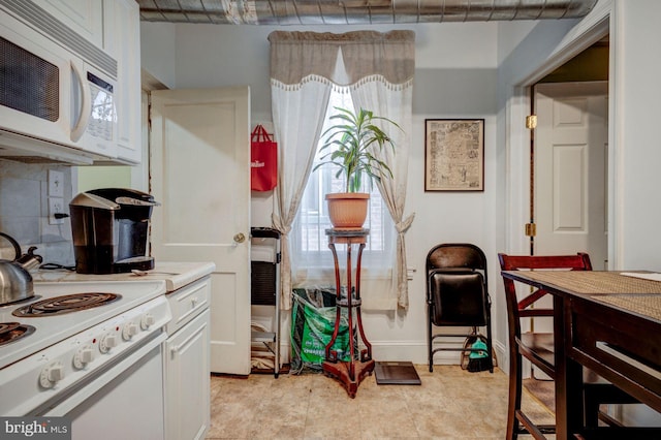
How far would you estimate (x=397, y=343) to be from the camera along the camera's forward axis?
106 inches

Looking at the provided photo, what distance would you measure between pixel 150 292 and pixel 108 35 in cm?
114

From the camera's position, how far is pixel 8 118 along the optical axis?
971 mm

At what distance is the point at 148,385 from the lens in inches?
44.7

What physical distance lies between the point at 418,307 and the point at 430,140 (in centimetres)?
135

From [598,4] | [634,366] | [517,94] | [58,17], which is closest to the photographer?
[634,366]

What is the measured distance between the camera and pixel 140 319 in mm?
1060

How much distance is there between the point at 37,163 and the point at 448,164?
257 centimetres

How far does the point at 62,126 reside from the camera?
1.17 metres

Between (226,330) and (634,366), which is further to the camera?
(226,330)

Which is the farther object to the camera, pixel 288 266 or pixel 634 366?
pixel 288 266

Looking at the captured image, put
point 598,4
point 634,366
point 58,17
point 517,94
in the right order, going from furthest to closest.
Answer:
point 517,94, point 598,4, point 58,17, point 634,366

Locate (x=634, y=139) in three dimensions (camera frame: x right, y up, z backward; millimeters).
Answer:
(1349, 355, -1474)

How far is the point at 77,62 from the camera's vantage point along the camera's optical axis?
1245mm

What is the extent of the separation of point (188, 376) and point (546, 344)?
65.0 inches

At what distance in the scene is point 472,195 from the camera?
2.70 metres

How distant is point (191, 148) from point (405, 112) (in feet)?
5.45

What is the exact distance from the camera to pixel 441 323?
251 centimetres

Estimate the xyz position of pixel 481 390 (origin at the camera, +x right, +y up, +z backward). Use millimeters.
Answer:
(1033, -1166, -2268)

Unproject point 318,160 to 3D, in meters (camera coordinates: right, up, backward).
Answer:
(-0.10, 0.48, -2.67)

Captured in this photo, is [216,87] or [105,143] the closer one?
[105,143]

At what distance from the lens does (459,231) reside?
2.71m

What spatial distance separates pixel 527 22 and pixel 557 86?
50 centimetres
